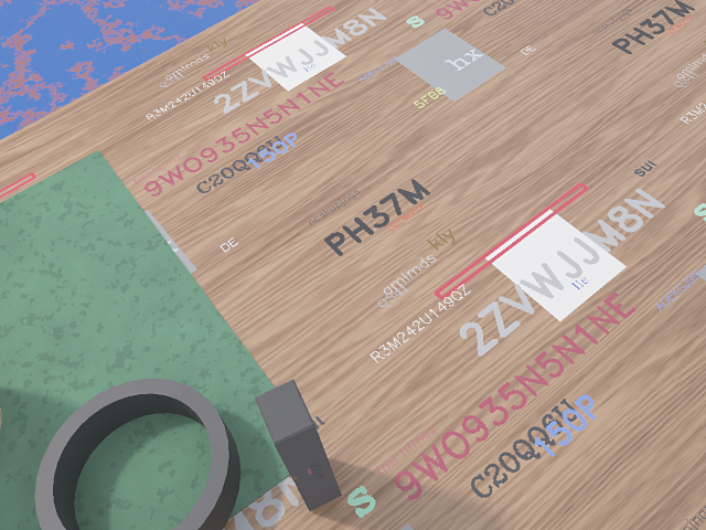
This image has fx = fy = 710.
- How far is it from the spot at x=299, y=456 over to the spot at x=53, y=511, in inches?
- approximately 5.1 in
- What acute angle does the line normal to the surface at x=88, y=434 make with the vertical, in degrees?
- approximately 90 deg
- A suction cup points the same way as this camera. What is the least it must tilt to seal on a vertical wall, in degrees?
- approximately 54 deg
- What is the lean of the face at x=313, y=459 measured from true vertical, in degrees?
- approximately 0 deg
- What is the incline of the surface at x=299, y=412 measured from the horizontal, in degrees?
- approximately 1 deg
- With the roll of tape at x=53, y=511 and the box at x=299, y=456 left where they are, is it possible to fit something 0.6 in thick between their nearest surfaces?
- yes
